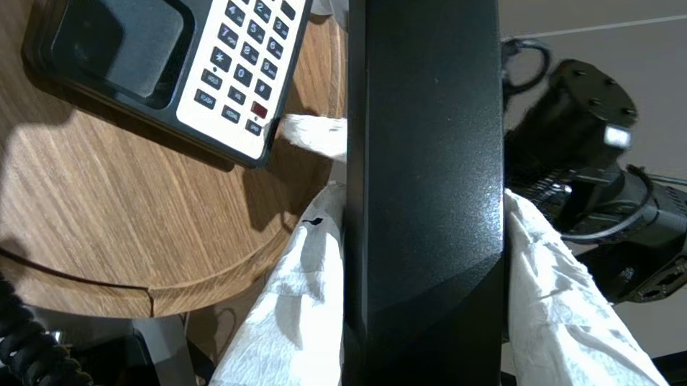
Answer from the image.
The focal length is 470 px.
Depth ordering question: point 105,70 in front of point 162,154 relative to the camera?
Yes
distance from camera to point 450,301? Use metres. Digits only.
0.092
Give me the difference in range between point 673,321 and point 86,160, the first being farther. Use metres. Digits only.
0.502
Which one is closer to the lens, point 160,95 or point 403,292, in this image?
point 403,292
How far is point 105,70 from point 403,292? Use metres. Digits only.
0.221
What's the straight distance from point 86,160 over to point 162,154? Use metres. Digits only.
0.052
